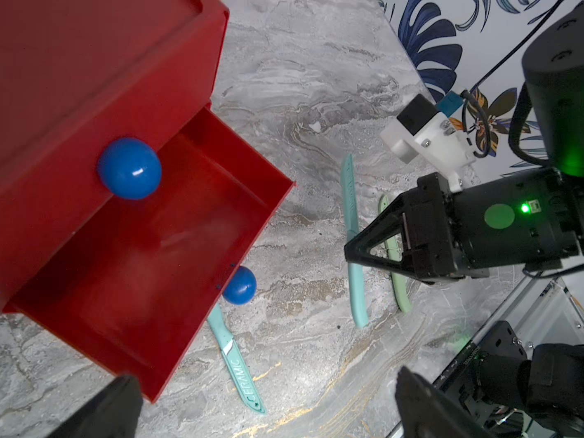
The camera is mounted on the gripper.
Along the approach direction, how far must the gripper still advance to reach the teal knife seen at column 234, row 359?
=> roughly 0.158 metres
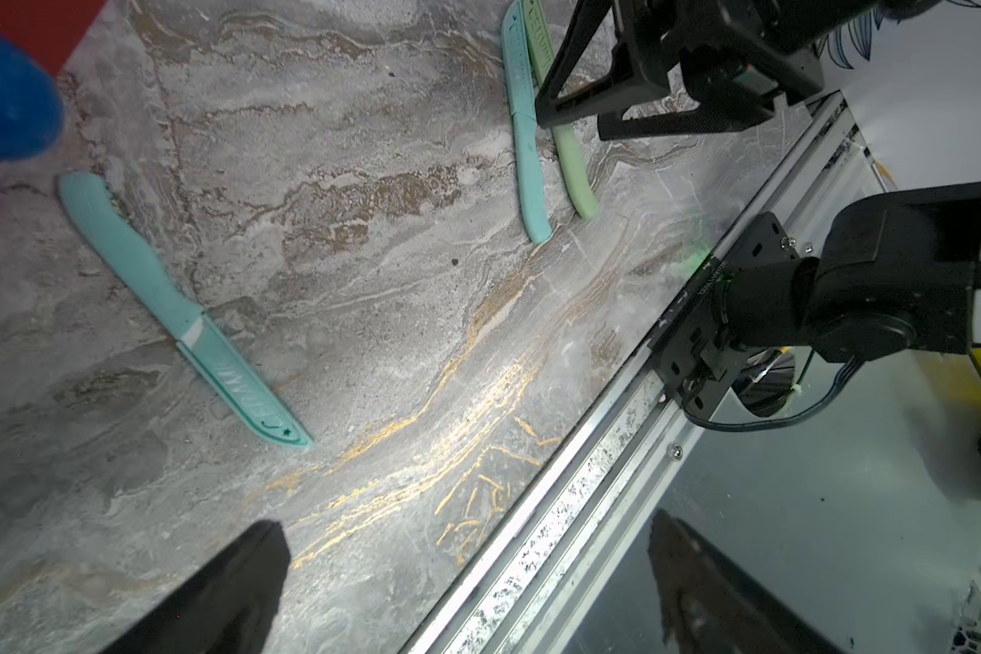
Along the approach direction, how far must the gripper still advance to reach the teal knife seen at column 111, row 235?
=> roughly 0.129 metres
